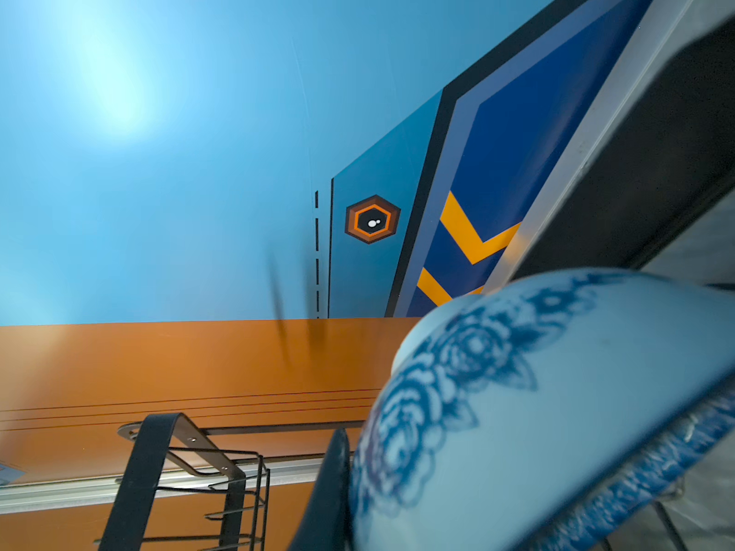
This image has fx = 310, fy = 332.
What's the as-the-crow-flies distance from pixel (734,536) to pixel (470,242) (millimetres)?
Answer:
206 millimetres
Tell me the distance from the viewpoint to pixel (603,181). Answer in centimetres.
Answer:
9.6 centimetres
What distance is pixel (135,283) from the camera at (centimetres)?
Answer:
27.8 centimetres
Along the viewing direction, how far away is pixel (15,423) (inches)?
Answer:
18.5 inches
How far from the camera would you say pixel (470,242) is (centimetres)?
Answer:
27.8 centimetres
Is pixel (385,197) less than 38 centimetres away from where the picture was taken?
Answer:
yes
